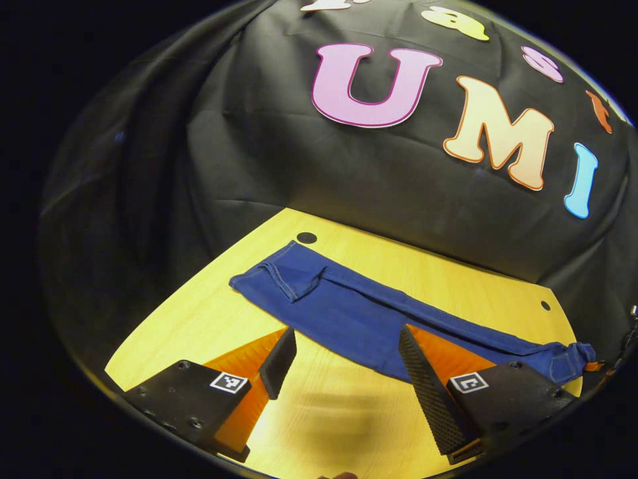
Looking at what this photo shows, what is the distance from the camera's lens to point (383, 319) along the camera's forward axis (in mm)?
354

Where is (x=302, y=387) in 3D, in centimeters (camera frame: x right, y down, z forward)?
(-3.3, 23.0, 22.7)

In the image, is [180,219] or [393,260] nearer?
[393,260]

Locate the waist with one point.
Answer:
(571, 359)

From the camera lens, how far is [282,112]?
0.51 metres

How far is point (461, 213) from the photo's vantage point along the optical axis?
18.75 inches

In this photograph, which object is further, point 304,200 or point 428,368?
point 304,200

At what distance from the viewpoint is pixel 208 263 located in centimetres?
84.1

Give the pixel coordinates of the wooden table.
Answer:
[203, 325]

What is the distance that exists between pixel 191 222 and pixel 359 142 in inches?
27.13

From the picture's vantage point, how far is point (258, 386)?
0.07m

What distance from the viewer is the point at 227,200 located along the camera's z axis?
2.367 ft

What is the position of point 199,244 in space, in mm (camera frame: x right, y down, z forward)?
(-504, 20, 790)

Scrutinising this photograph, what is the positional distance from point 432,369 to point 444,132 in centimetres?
53.8

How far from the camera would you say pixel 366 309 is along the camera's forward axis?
1.230ft

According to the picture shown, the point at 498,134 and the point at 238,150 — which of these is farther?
the point at 238,150

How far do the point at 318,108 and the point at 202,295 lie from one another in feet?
1.86

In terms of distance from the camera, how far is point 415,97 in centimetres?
36.1

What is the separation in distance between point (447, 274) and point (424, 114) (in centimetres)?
48.5

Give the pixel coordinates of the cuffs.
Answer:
(276, 277)
